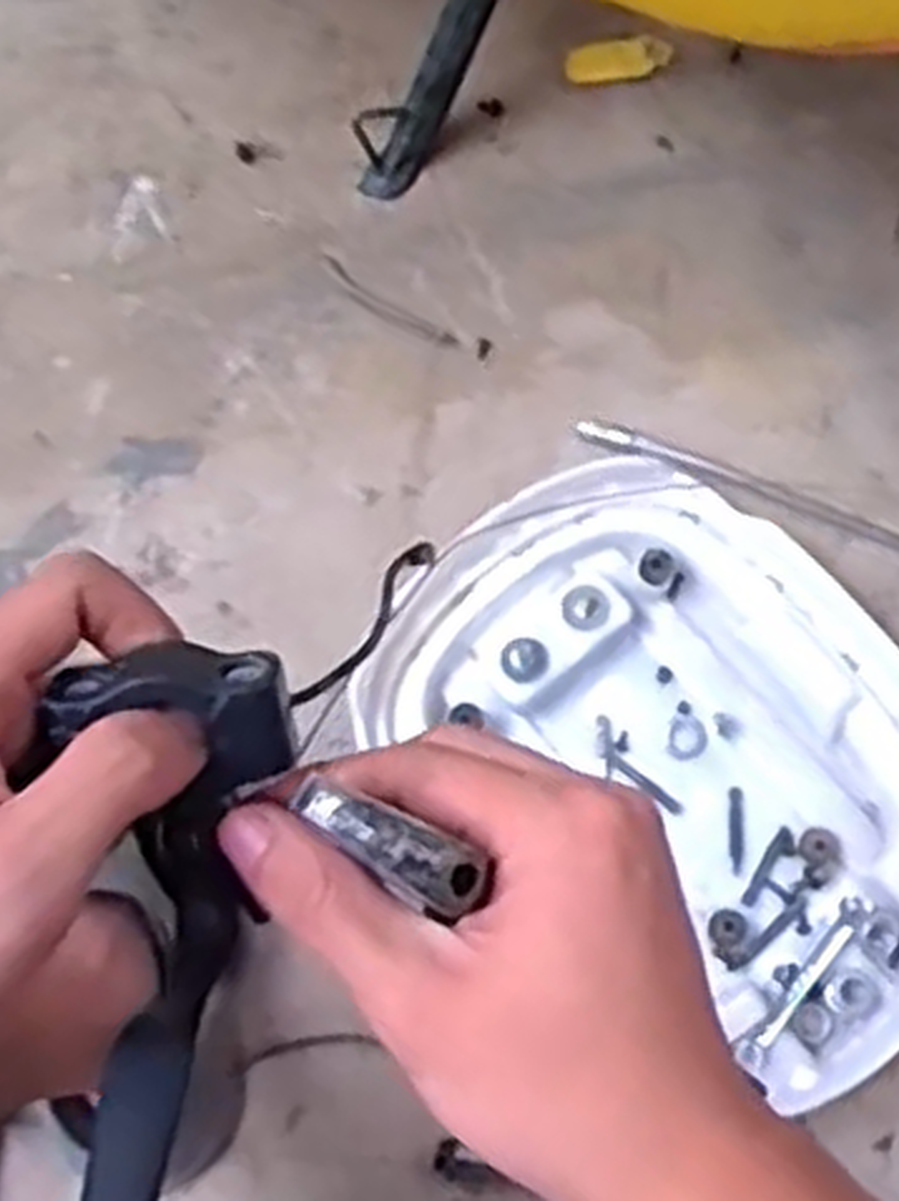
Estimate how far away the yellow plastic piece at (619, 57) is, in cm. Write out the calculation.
Edges: (563, 70), (674, 52)
Physical size ≈ 7.5 cm
Apparent size = √((674 − 563)² + (70 − 52)²) = 112 px
Focal length ≈ 1480 px
Distance from the camera = focal length × physical size ÷ apparent size = 1480 × 7.5 ÷ 112 = 99.1 cm
